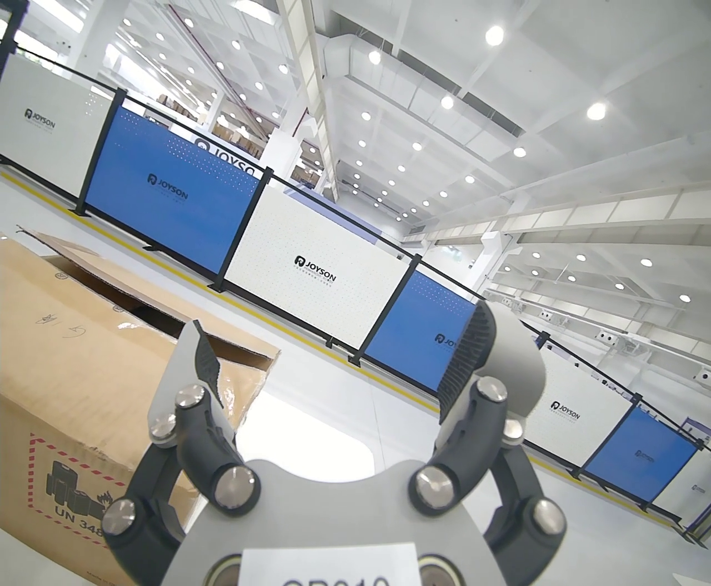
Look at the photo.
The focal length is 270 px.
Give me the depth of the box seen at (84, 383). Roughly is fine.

It's 19 centimeters away.

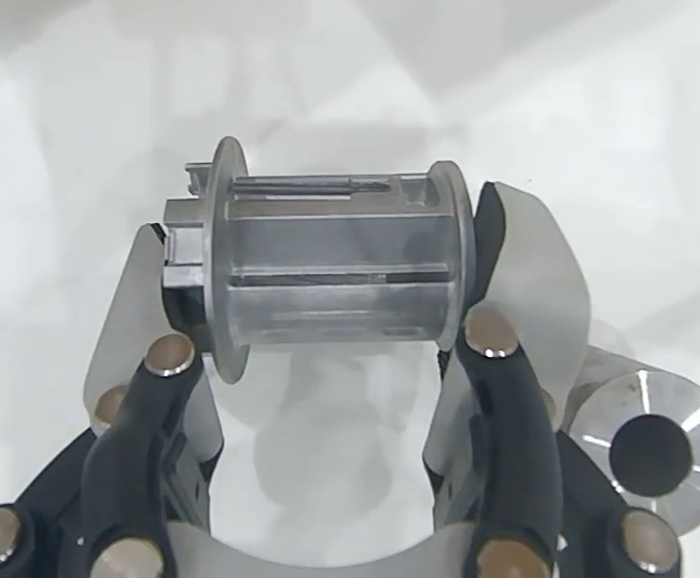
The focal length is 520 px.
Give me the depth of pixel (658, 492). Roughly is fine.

It's 13 centimeters away.

